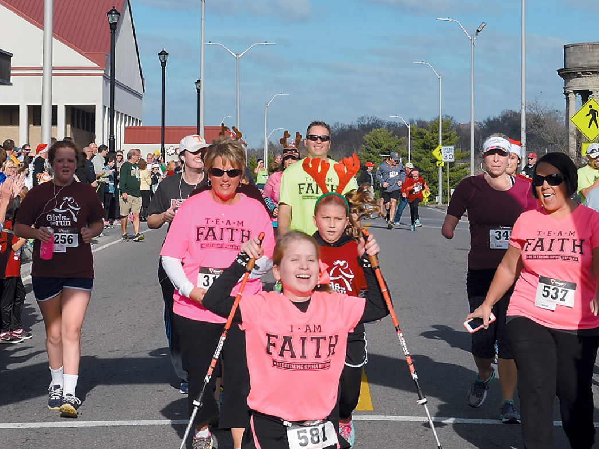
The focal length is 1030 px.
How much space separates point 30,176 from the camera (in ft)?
55.2

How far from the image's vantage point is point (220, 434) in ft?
23.8

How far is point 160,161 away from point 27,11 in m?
51.2

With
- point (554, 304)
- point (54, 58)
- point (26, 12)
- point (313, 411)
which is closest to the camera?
point (313, 411)

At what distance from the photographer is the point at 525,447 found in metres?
5.77

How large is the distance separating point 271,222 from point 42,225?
230 centimetres

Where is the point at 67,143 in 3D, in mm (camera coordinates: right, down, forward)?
(-1837, -642, 8259)

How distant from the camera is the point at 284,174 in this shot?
24.6 feet

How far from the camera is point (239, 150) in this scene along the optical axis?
21.1ft

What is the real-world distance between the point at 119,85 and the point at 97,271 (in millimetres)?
62644

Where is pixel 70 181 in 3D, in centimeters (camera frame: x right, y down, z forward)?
(-179, -33, 814)

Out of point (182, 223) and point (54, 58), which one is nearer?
point (182, 223)

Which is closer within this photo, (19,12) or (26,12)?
(19,12)

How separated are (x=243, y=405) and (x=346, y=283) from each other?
970mm

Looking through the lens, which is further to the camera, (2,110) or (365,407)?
(2,110)

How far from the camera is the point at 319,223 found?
610 cm

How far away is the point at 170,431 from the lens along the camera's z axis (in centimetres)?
711

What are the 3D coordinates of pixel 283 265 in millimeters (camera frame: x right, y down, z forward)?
(-65, 171, 4323)

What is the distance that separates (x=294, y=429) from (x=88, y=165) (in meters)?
19.1

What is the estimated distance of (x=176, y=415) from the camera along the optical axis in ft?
24.9

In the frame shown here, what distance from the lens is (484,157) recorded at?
7.88 metres

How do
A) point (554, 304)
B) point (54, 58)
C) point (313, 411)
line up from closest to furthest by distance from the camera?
1. point (313, 411)
2. point (554, 304)
3. point (54, 58)

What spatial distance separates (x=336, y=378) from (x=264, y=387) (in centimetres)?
31
